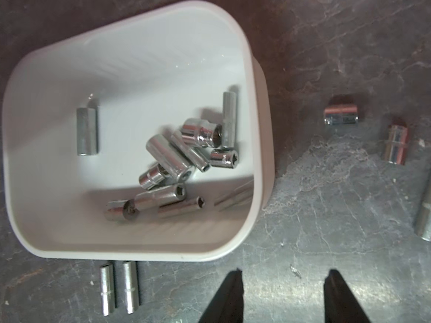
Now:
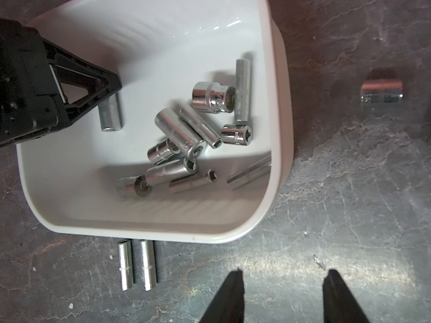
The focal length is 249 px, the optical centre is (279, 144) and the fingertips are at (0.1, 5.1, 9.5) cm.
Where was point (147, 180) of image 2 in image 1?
[136, 205]
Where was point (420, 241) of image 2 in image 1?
[381, 244]
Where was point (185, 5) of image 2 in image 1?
[175, 44]
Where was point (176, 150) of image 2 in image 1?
[167, 174]
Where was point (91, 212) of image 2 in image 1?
[78, 236]
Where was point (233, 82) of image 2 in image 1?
[220, 112]
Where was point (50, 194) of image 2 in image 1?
[36, 218]
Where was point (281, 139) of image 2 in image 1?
[262, 160]
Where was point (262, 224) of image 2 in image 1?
[245, 239]
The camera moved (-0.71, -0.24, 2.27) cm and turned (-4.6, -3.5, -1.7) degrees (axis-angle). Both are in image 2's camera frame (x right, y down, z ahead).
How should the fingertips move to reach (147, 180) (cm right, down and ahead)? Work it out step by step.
In image 1: (136, 205)
Lens distortion: small
With the camera's turn undone = (136, 205) rotated by (4.6, 3.5, 1.7) degrees = (156, 179)
Disparity in x = 156 − 147 = 9 px, too small to triangulate
Depth ≈ 23.0 cm
Right of the camera ≈ -12.2 cm
Down from the camera ≈ 3.1 cm
From the fingertips = (right, down, depth) − fingertips = (-12.2, 3.1, 23.0) − (0.1, 5.1, 9.5) = (-12.3, -2.0, 13.5) cm
Is that point where the fingertips would close? no
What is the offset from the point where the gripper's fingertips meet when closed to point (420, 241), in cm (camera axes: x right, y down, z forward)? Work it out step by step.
In image 1: (381, 244)
Lens distortion: small
With the camera's turn undone = (381, 244) rotated by (4.6, 3.5, 1.7) degrees = (393, 227)
Disparity in x = 393 − 420 = -27 px
Pixels from centre = 393 − 279 = 114 px
Depth = (focal length × move right − pixels from centre × move ahead) ÷ disparity = (249 × (-0.71) − 114 × 2.27) ÷ (-27) = (-176.79 − 258.78) ÷ (-27) = -435.57 ÷ (-27) = 16.1 cm
Right of the camera ≈ 9.1 cm
Down from the camera ≈ 5.9 cm
From the fingertips = (right, down, depth) − fingertips = (9.1, 5.9, 16.1) − (0.1, 5.1, 9.5) = (9.0, 0.8, 6.6) cm
Is that point where the fingertips would close? no
